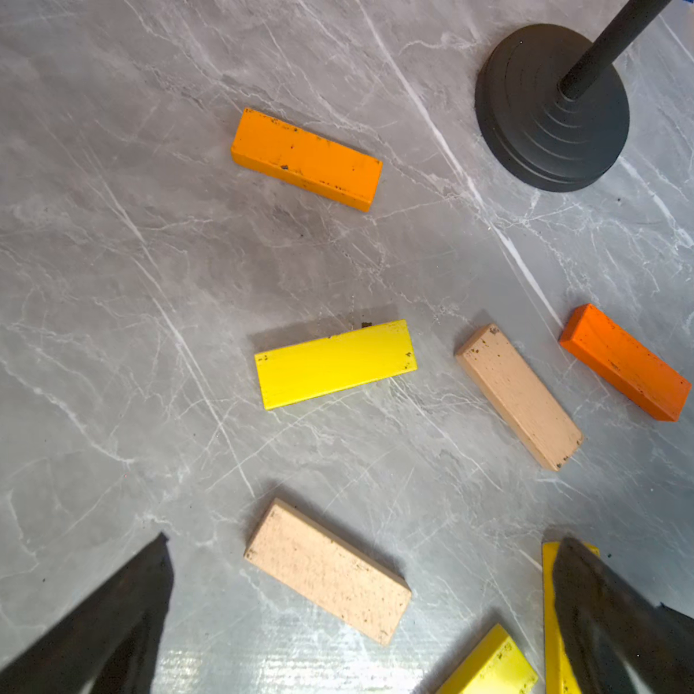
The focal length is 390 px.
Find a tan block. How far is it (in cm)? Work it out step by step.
Position in the image: (327, 571)
Endpoints: (258, 526), (401, 617)
Span in pixels = sqrt((401 - 258)^2 + (617 - 526)^2) = 169 px
Physical span ≈ 8.9 cm
Distance = focal length * physical span / span in pixels = 390 * 8.9 / 169 = 20.5 cm
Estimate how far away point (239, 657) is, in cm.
20.4
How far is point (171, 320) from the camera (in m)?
0.22
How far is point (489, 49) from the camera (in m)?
0.28
